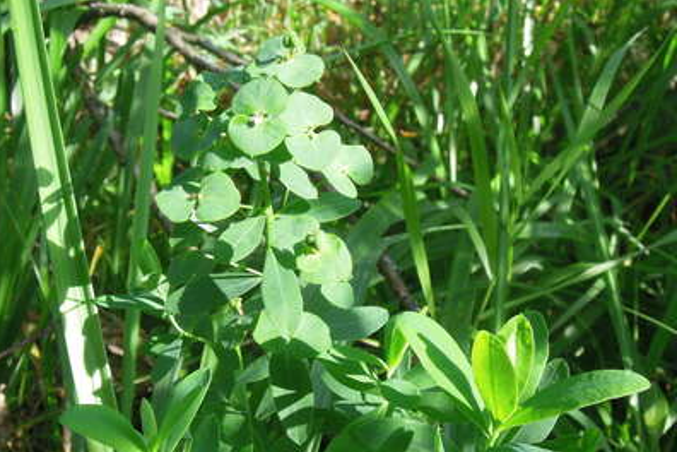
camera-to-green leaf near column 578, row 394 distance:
0.622 m
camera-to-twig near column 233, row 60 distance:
0.878 m
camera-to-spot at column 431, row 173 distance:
0.953 m
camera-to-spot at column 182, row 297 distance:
0.683 m
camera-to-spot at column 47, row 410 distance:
0.871 m
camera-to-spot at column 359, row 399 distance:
0.683 m
